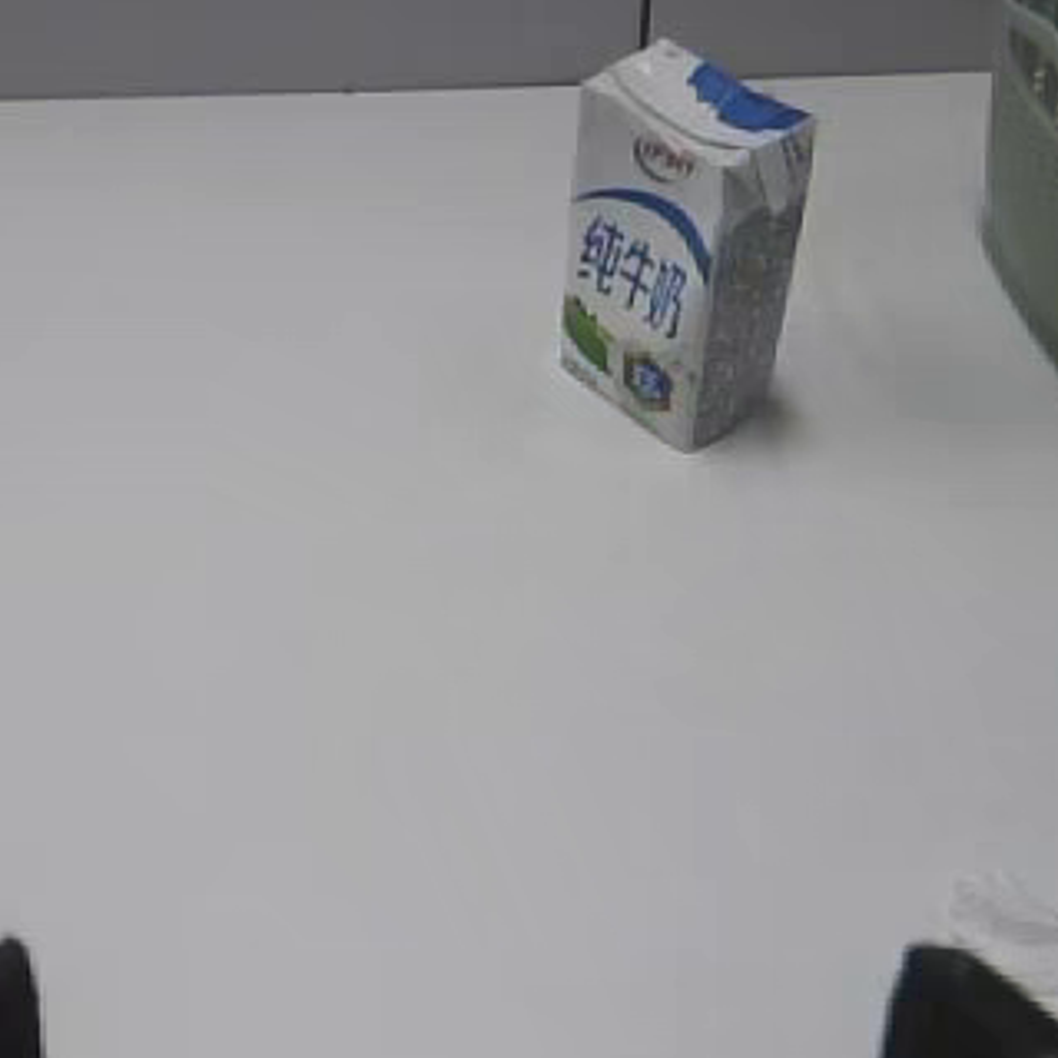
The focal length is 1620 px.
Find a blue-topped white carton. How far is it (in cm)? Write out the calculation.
Position in the image: (694, 160)
Edge pixels: (643, 421), (708, 65)
Span in pixels = √((708 - 643)² + (421 - 65)²) = 362 px
Real span ≈ 10.8 cm
Depth = focal length × real span / span in pixels = 1620 × 10.8 / 362 = 48.3 cm
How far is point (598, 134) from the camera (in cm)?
48.3
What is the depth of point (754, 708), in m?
0.45
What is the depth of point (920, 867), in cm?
41.2
